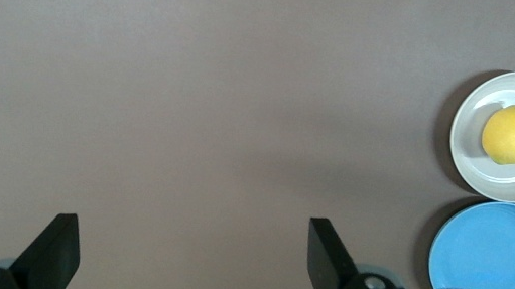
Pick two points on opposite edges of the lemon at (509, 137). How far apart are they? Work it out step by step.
Actual span ≈ 8.0 cm
Endpoints: (509, 106), (509, 163)
Apparent span = 163 − 106 = 57 px
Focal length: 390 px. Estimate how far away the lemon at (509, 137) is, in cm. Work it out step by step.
Depth = focal length × actual span ÷ apparent span = 390 × 8.0 ÷ 57 = 54.7 cm
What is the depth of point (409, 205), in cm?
61.0
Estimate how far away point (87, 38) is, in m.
0.592
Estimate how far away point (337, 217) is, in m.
0.613
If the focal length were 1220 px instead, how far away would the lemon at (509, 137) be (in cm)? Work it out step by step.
Depth = focal length × actual span ÷ apparent span = 1220 × 8.0 ÷ 57 = 171.2 cm
